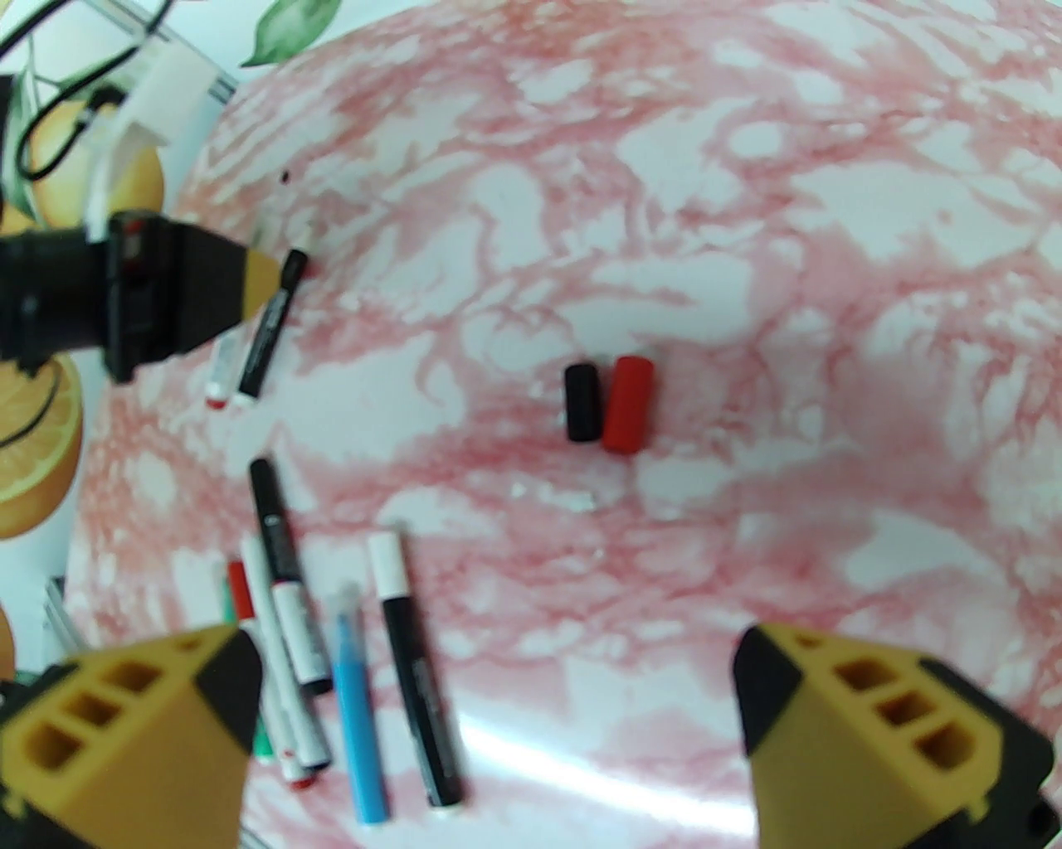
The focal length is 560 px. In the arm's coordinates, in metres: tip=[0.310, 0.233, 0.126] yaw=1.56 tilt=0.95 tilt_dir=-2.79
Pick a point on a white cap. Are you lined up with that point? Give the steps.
White cap: at (387, 565)
Where the gripper would land if lowered straight down: (654, 636)
Offset right in the picture ≈ -0.117 m
Offset up in the picture ≈ 0.034 m
Picture right, in the arm's axes = (cos(yaw), sin(yaw)) = (cos(1.56), sin(1.56)) = (0.011, 1.000)
Picture up, in the arm's axes = (-sin(yaw), cos(yaw)) = (-1.000, 0.011)
Move = offset right * picture right + offset up * picture up = -0.117 * (0.011, 1.000) + 0.034 * (-1.000, 0.011) = (-0.035, -0.117) m
Goal = tip + move = (0.310, 0.233) + (-0.035, -0.117) = (0.275, 0.116) m
Length of the move = sqrt((-0.035)^2 + (-0.117)^2) = 0.122 m
Lined up (within 0.02 m)? 0.122 >= 0.02, so no
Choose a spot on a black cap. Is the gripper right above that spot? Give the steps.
Black cap: at (582, 405)
Where the gripper would land if lowered straight down: (654, 636)
Offset right in the picture ≈ -0.020 m
Offset up in the picture ≈ 0.094 m
Picture right, in the arm's axes = (cos(yaw), sin(yaw)) = (cos(1.56), sin(1.56)) = (0.011, 1.000)
Picture up, in the arm's axes = (-sin(yaw), cos(yaw)) = (-1.000, 0.011)
Move = offset right * picture right + offset up * picture up = -0.020 * (0.011, 1.000) + 0.094 * (-1.000, 0.011) = (-0.094, -0.019) m
Goal = tip + move = (0.310, 0.233) + (-0.094, -0.019) = (0.216, 0.214) m
Length of the move = sqrt((-0.094)^2 + (-0.019)^2) = 0.096 m
Lined up (within 0.02 m)? 0.096 >= 0.02, so no
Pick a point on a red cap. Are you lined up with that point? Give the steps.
Red cap: at (628, 405)
Where the gripper would land if lowered straight down: (654, 636)
Offset right in the picture ≈ -0.001 m
Offset up in the picture ≈ 0.090 m
Picture right, in the arm's axes = (cos(yaw), sin(yaw)) = (cos(1.56), sin(1.56)) = (0.011, 1.000)
Picture up, in the arm's axes = (-sin(yaw), cos(yaw)) = (-1.000, 0.011)
Move = offset right * picture right + offset up * picture up = -0.001 * (0.011, 1.000) + 0.090 * (-1.000, 0.011) = (-0.090, 0.000) m
Goal = tip + move = (0.310, 0.233) + (-0.090, 0.000) = (0.220, 0.233) m
Length of the move = sqrt((-0.090)^2 + 0.000^2) = 0.090 m
Lined up (within 0.02 m)? 0.090 >= 0.02, so no
